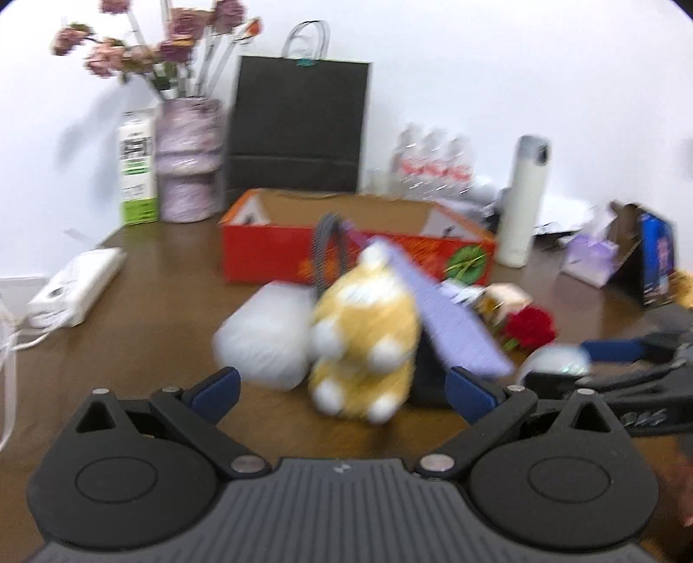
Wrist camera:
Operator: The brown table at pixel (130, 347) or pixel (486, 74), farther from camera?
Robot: pixel (486, 74)
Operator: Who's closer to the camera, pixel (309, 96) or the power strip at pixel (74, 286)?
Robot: the power strip at pixel (74, 286)
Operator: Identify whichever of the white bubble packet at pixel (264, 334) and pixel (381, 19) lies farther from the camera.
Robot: pixel (381, 19)
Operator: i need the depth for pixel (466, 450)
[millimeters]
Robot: 64 mm
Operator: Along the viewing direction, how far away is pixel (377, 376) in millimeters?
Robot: 167 mm
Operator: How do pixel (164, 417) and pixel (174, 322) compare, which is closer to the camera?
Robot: pixel (164, 417)
